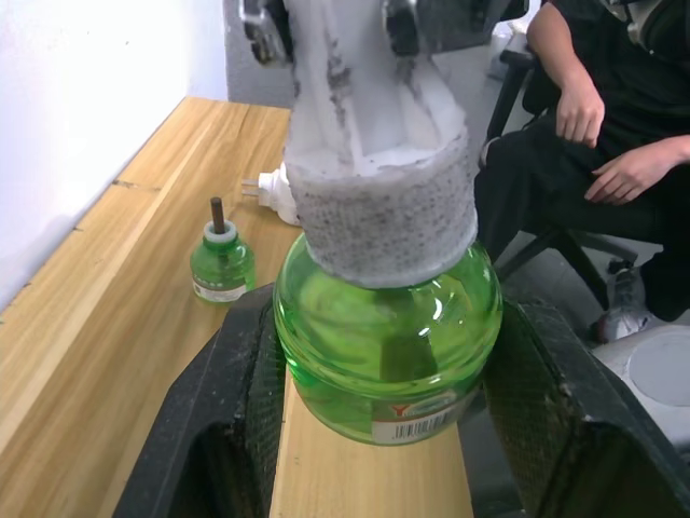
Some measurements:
The distance between the lens and point column 259, row 365 is 67 millimeters.
From the lens, point column 87, row 269 is about 336 millimeters away.
Point column 157, row 313 and point column 35, row 396 differ in depth, and the closer of them is point column 35, row 396.
The estimated depth of point column 479, row 367 from the camera is 73 millimeters.
The distance between the lens and point column 325, row 401 is 75 millimeters.
From the lens, point column 289, row 163 is about 58 millimeters away.
